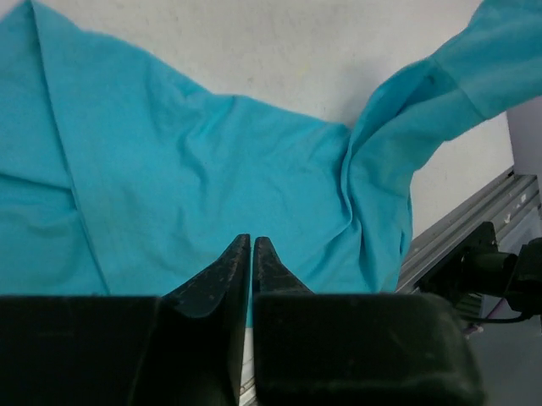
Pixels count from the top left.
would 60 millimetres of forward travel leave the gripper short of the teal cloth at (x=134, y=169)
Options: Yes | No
Yes
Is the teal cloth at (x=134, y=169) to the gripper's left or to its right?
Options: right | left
left
